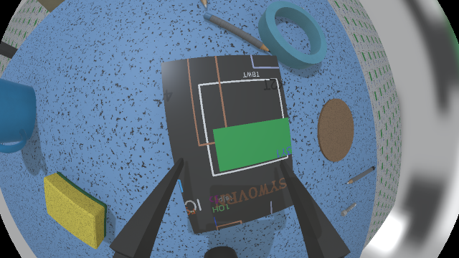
Counting only the direction the gripper points, pixel column 228, row 78 is ahead of the jaw tips by 1.9 inches.
Before approaching the pen at column 235, row 31, the arm must first move 0.1 inches right and 4.7 inches up.
Seen from the wrist camera, the sponge at column 82, row 204 is offset from the fingertips by 6.4 inches left.
To be level with the pencil at column 361, row 175, the gripper must still advance 2.3 inches.
To be aimed dead at the roll of tape at column 280, row 44, I should move in my camera view up.
The roll of tape at column 280, row 44 is at a depth of 5.7 inches.
The TCP must translate sideways to align with the bolt at column 346, row 210, by 9.0 inches right.
Aligning the TCP with the roll of tape at column 280, row 44 requires a shift to the right.
